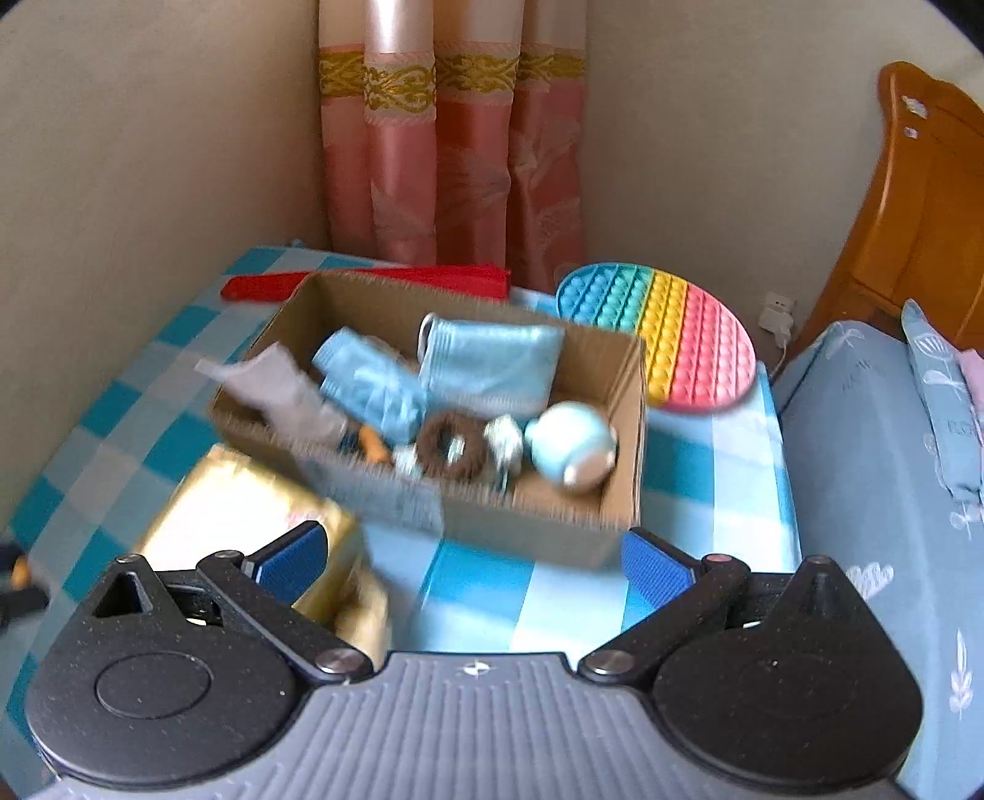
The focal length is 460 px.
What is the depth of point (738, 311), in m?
1.004
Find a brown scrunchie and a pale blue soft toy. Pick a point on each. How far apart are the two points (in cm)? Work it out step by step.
Brown scrunchie: pixel (438, 429), depth ≈ 26.2 cm
Pale blue soft toy: pixel (572, 442), depth ≈ 24.0 cm
Difference in the image plane ≈ 7.3 cm
Depth difference = 26.2 − 24.0 = 2.2 cm
Straight-line distance = √(difference in the image plane² + depth difference²) = √(7.3² + 2.2²) = 7.6 cm
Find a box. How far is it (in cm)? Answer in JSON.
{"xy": [541, 523], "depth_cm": 20.6}
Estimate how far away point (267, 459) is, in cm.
22.3
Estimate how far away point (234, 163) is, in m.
0.375
